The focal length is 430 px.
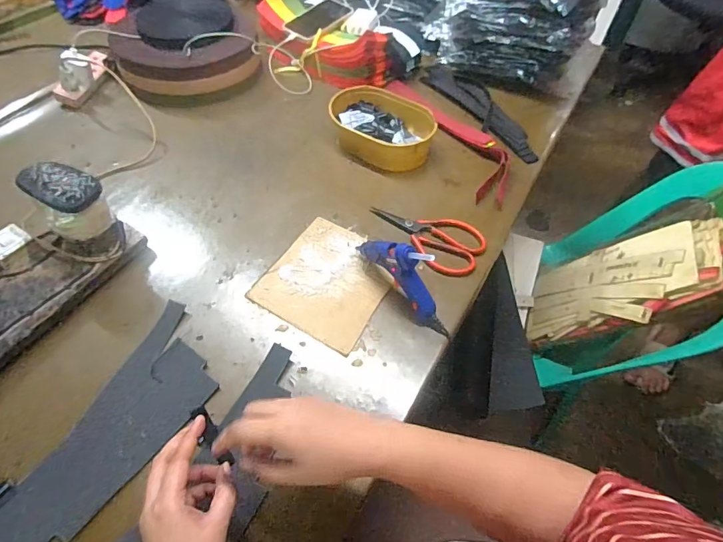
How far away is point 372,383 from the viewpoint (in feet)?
1.673

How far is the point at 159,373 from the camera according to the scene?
1.641 ft

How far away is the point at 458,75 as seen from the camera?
2.781 feet

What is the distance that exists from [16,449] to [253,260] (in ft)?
1.071

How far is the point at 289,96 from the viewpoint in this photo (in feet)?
2.707

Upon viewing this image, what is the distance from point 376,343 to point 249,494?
21.5 centimetres

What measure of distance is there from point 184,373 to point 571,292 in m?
0.696

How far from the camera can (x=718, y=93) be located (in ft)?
2.729

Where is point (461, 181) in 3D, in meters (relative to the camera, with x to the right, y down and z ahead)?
(0.164, -0.148, 0.705)

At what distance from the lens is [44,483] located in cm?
43.2

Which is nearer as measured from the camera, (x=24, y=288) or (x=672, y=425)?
(x=24, y=288)

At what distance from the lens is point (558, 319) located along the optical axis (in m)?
0.822

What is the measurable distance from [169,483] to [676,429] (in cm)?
137.2

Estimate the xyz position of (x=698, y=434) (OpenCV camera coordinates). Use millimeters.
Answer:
(939, 455, 1190)

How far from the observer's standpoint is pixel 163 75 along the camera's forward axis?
2.494 ft

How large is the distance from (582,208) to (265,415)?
177.2cm

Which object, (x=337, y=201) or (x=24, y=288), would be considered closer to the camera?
(x=24, y=288)

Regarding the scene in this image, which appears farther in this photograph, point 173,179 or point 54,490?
point 173,179

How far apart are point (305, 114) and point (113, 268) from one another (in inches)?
16.84

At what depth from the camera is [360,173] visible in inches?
27.83

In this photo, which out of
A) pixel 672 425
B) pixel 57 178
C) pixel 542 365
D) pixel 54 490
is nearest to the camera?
pixel 54 490

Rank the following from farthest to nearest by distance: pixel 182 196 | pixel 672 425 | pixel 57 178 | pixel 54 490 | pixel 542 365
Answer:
pixel 672 425, pixel 542 365, pixel 182 196, pixel 57 178, pixel 54 490

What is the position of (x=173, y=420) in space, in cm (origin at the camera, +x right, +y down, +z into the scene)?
(-20.6, 16.3, 46.7)
